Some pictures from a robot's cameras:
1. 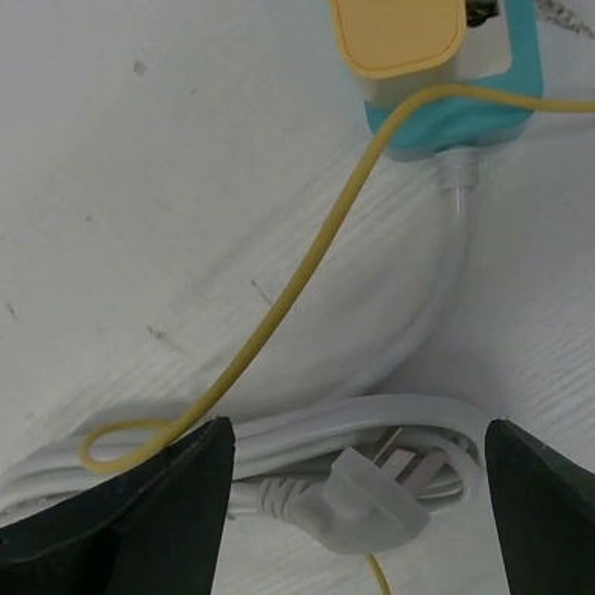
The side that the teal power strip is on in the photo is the right.
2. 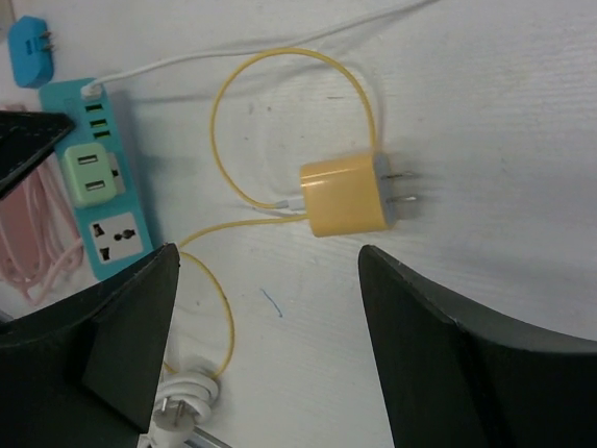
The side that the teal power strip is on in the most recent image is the left.
